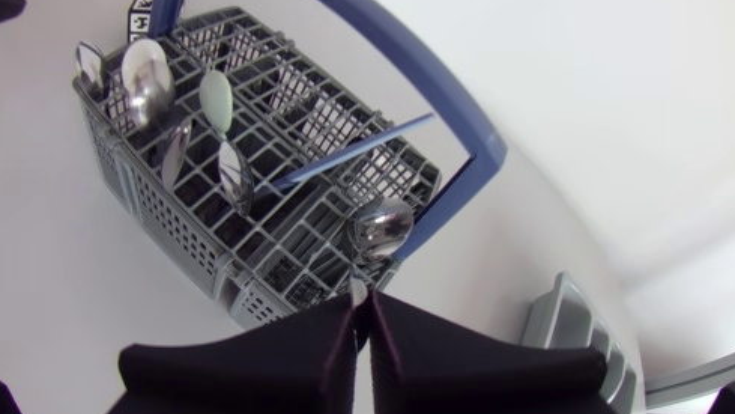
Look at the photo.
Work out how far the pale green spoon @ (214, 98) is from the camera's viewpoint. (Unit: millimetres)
134 mm.
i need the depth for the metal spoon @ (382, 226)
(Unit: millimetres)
167 mm.
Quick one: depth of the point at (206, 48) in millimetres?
196 mm.
